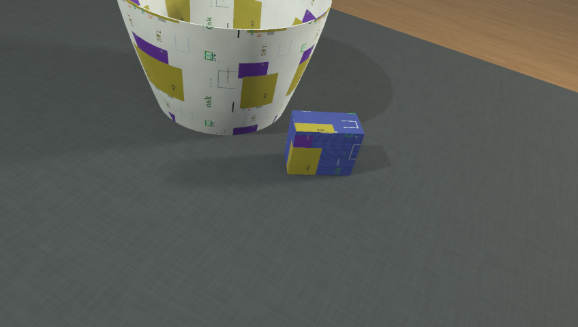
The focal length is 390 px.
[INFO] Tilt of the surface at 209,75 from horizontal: 78°
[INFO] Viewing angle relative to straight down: 48°
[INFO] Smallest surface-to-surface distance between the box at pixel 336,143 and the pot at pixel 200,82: 34 millimetres
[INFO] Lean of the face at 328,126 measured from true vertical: 90°
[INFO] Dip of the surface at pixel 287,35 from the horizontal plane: 83°
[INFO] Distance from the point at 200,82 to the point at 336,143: 161 millimetres
